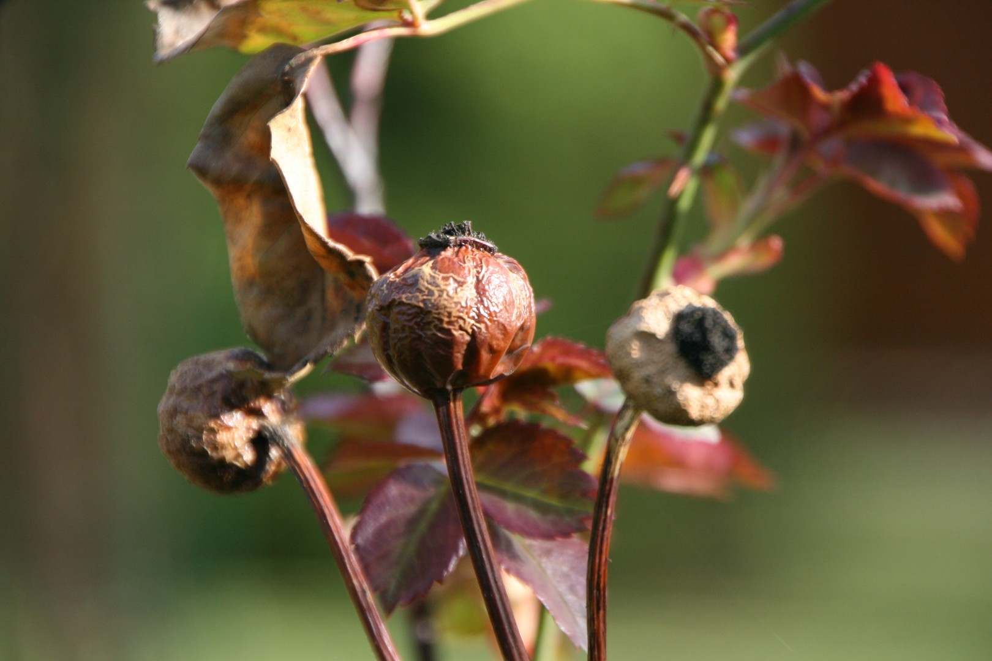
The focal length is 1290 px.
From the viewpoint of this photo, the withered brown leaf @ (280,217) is 12.0cm away.
